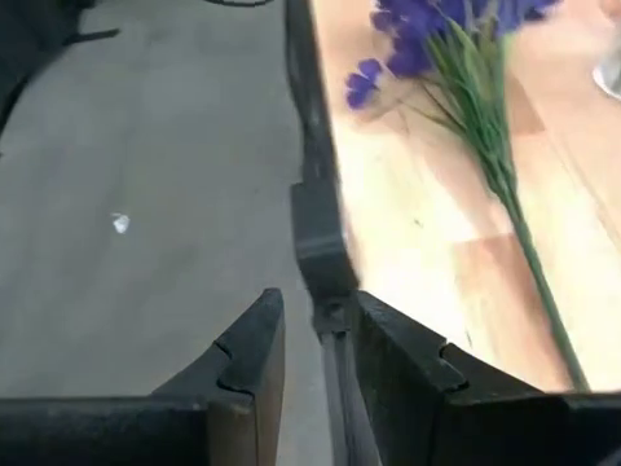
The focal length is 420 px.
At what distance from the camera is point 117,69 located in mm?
1880

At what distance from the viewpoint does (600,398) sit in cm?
3.7

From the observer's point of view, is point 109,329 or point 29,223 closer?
point 109,329

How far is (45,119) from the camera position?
1.770 metres

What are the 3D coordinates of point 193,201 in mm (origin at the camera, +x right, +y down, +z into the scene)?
(-395, -107, 1380)

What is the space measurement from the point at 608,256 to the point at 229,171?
51.11 inches

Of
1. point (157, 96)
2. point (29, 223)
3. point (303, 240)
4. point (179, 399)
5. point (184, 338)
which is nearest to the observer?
point (179, 399)

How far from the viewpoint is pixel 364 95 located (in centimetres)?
30.8

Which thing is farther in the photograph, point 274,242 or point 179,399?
point 274,242

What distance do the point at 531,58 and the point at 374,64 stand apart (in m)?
0.114

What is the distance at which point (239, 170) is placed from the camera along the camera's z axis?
142.3cm

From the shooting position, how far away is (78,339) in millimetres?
1173

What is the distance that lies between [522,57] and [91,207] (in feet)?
4.826

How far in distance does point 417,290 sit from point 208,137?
142.6cm

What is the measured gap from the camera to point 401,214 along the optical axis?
0.258 metres

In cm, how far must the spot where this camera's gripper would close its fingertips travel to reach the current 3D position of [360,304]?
1.5

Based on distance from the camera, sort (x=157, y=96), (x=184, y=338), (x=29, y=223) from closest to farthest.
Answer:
1. (x=184, y=338)
2. (x=29, y=223)
3. (x=157, y=96)

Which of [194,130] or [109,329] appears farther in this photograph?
[194,130]

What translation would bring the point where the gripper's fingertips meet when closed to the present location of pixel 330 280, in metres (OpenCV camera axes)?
(0.007, 0.006, 0.103)

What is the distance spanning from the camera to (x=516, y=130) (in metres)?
0.277

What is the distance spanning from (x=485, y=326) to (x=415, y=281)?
0.041 meters

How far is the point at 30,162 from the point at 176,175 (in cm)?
70.6

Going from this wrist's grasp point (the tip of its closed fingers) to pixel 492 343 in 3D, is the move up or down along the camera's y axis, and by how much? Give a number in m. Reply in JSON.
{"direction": "down", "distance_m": 0.036}

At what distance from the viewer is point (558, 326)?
207mm

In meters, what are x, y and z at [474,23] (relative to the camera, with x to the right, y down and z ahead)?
(0.113, -0.145, 0.294)

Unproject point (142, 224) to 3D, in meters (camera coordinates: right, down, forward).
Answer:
(-0.563, -0.028, 1.363)

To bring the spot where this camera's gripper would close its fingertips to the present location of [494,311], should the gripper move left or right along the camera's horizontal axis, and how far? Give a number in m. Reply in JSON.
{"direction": "right", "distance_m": 0.090}
